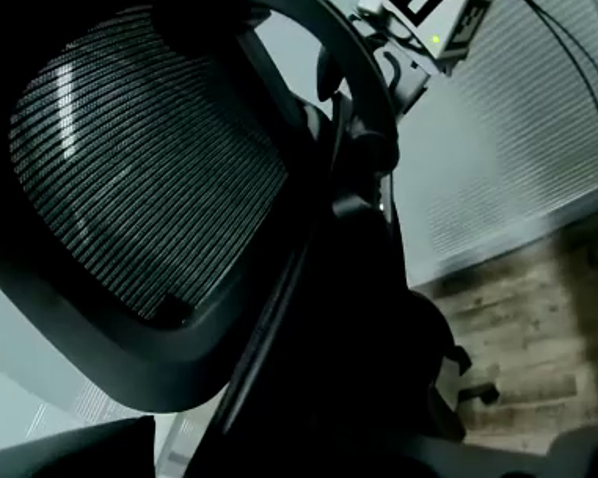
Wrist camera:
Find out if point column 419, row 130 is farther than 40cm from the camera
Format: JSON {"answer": true}
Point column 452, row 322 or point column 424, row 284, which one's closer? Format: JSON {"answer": "point column 452, row 322"}
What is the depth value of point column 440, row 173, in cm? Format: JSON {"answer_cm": 87.9}
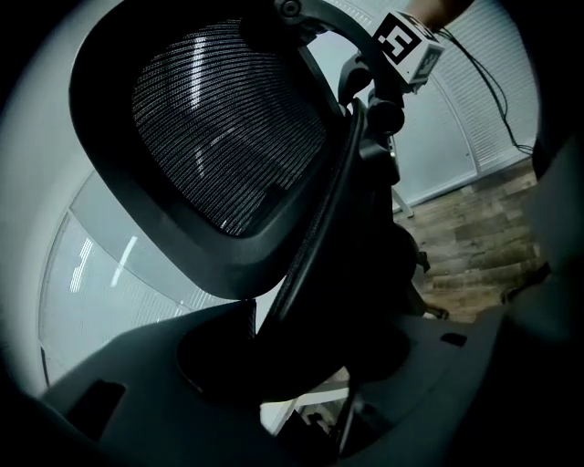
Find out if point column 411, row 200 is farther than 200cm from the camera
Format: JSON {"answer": false}
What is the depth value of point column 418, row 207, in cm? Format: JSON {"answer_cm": 90.4}
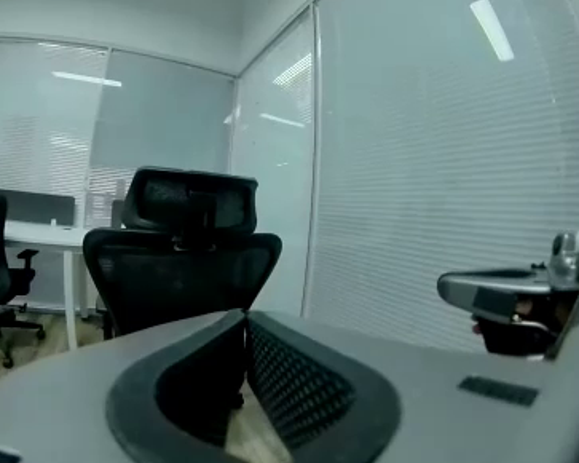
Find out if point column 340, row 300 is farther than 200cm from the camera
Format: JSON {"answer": false}
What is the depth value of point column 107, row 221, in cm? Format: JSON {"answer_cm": 166.6}
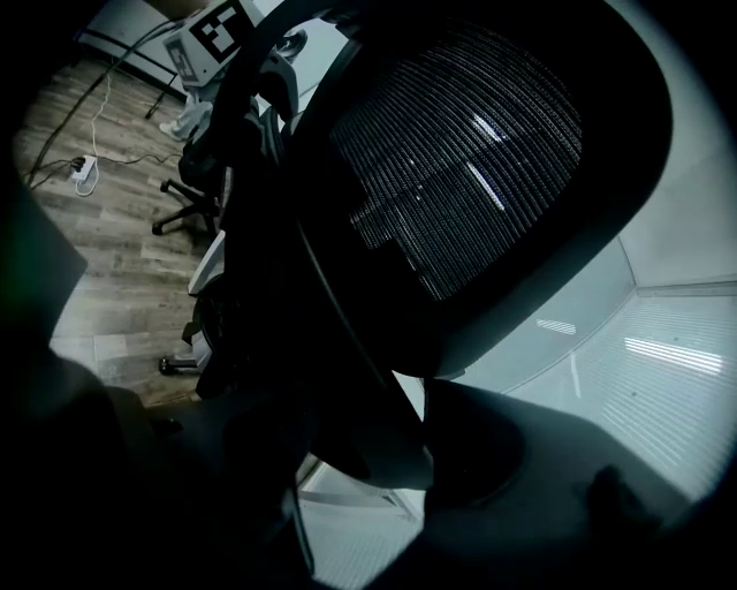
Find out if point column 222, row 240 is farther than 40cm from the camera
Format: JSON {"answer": true}
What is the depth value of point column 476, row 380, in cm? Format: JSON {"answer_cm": 77.9}
